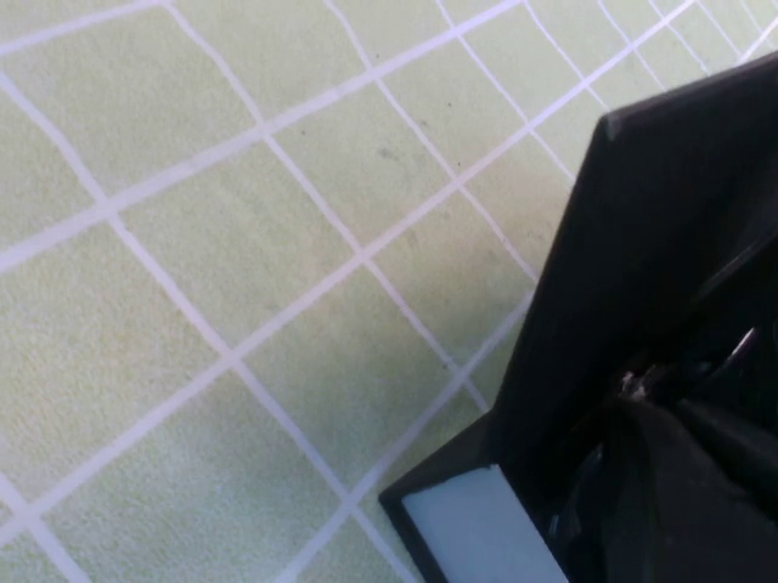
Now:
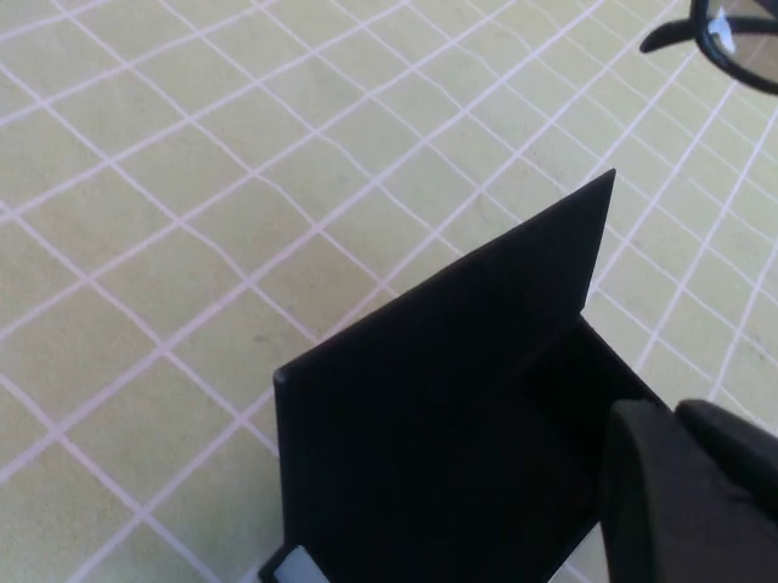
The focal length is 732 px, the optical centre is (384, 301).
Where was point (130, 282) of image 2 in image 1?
[224, 29]
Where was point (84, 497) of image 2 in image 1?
[150, 319]
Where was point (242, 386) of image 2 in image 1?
[366, 213]
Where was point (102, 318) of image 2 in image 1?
[185, 68]
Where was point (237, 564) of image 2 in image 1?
[358, 455]
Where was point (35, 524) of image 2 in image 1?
[74, 345]
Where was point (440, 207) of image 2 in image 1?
[591, 53]
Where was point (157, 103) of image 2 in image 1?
out of view
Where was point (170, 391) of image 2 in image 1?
[275, 196]
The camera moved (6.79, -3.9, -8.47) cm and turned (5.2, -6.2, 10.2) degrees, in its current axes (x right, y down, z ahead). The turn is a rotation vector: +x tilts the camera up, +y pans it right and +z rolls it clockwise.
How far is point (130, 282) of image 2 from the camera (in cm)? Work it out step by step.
Match in image 1: (224, 29)
Lens distortion: small
Without the rotation = (224, 29) rotated by (-5.2, 6.2, -10.2) degrees = (271, 131)
Shift in y = 131 - 282 = -151 px
Pixels from centre = 131 - 301 = -170 px
Depth = (focal length × move down - pixels from centre × move ahead) / shift = (732 × (-3.9) - (-170) × (-8.47)) / (-151) = (-2854.8 - 1439.9) / (-151) = -4294.7 / (-151) = 28.4 cm
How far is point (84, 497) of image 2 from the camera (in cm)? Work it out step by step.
Match in image 1: (150, 319)
Lens distortion: small
Without the rotation = (150, 319) rotated by (-5.2, 6.2, -10.2) degrees = (245, 418)
Shift in x = 245 - 84 = 161 px
Pixels from centre = 245 - 384 = -139 px
Depth = (focal length × move right - pixels from centre × move ahead) / shift = (732 × 6.79 - (-139) × (-8.47)) / 161 = (4970.28 - 1177.33) / 161 = 3792.95 / 161 = 23.6 cm
